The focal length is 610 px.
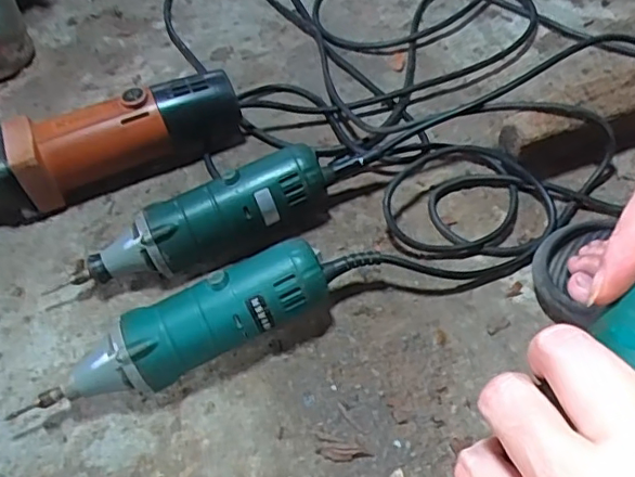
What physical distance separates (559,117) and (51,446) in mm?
459

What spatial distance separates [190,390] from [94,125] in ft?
0.782

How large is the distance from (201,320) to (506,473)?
26.3 cm

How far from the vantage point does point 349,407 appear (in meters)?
0.418

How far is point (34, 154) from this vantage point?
48.8cm

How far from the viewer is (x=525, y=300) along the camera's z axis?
472 mm

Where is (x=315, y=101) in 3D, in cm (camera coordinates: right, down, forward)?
(-0.2, -13.5, 60.1)

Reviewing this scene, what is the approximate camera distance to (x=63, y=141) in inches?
19.93

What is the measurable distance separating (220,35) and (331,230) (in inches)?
11.85

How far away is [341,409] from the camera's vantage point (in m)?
0.418

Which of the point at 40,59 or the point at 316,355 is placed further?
the point at 40,59

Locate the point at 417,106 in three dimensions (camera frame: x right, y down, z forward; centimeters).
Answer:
(9.8, -12.9, 59.4)

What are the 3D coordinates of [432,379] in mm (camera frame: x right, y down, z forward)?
(82, 100, 430)

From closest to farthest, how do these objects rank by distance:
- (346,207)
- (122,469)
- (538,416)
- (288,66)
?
(538,416)
(122,469)
(346,207)
(288,66)

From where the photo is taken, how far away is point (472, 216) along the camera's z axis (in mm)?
519

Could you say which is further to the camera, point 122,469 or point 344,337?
point 344,337

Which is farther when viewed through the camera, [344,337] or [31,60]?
[31,60]

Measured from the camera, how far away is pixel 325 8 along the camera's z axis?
694mm

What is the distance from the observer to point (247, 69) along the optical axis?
0.634 meters

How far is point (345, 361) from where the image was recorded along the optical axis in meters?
0.439

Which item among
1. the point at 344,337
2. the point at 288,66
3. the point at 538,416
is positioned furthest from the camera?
the point at 288,66

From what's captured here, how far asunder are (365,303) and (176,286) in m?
0.153

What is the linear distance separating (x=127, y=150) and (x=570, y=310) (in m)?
0.378
